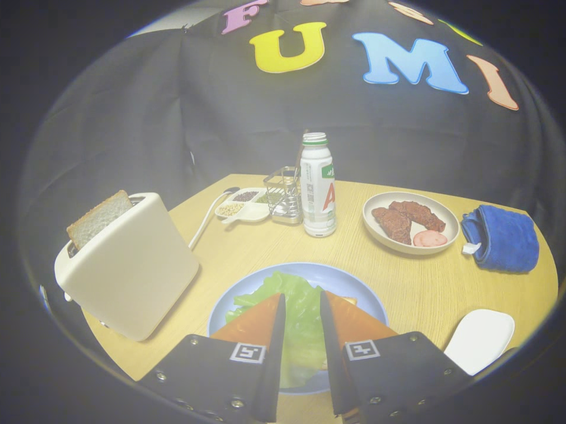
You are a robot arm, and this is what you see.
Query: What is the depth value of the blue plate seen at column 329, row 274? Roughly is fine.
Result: 0.24 m.
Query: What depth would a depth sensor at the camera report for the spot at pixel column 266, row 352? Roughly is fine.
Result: 0.06 m.
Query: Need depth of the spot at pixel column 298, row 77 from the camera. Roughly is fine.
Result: 0.51 m.
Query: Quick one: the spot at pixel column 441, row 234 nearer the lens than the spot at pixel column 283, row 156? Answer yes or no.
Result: Yes.
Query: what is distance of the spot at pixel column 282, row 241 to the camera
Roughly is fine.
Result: 0.36 m.
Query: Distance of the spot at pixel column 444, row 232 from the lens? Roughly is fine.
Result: 0.28 m.
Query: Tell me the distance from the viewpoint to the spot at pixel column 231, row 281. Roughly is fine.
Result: 0.28 m.
